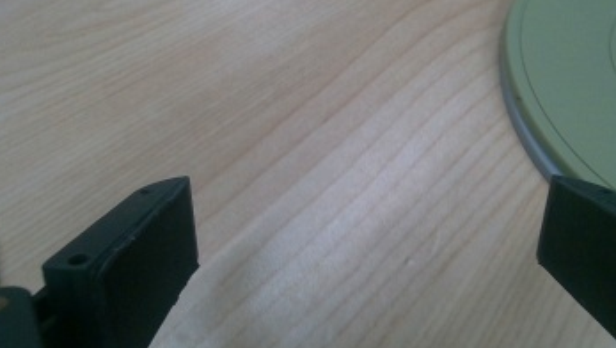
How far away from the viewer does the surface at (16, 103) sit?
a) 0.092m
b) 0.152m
b
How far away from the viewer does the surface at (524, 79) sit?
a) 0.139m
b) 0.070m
a
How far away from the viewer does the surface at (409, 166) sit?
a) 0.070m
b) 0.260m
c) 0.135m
c
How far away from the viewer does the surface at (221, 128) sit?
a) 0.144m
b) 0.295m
a
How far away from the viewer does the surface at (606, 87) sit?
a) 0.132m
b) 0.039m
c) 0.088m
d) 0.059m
a
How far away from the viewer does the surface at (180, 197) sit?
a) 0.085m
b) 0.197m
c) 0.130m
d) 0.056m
a
